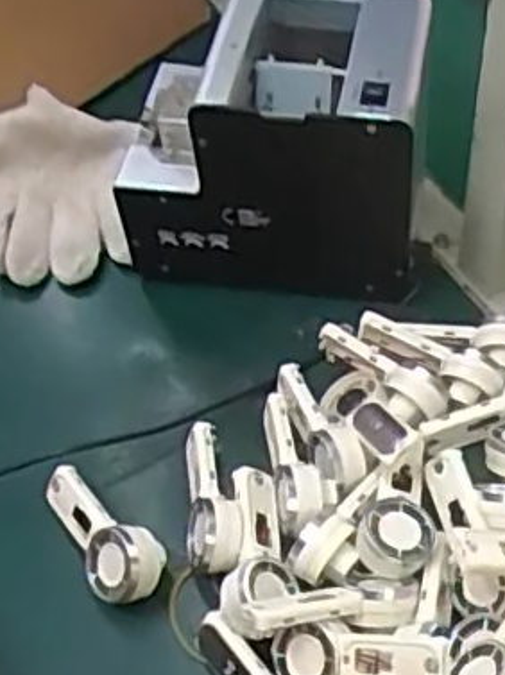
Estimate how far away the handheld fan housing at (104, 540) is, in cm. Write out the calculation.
Edge pixels: (45, 490), (158, 586)
True size ≈ 8.1 cm
Apparent size = √((158 - 45)² + (586 - 490)²) = 148 px
Focal length ≈ 1000 px
Distance from the camera = focal length · true size / apparent size = 1000 · 8.1 / 148 = 54.7 cm
